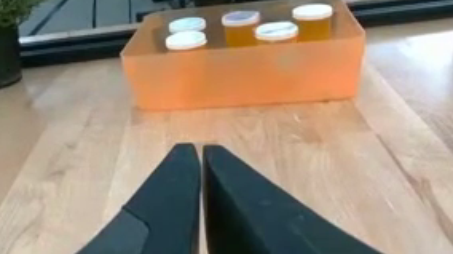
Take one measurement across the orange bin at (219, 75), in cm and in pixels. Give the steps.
Real size ≈ 24.1 cm
Opposite edges: (124, 64), (364, 44)
Apparent size = √((364 − 124)² + (64 − 44)²) = 241 px
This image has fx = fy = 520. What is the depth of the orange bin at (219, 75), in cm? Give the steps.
Depth = focal length × real size ÷ apparent size = 520 × 24.1 ÷ 241 = 52.0 cm
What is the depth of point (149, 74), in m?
0.547
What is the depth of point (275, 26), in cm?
56.8
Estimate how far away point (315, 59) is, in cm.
51.3
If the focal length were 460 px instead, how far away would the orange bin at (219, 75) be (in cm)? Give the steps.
Depth = focal length × real size ÷ apparent size = 460 × 24.1 ÷ 241 = 46.0 cm
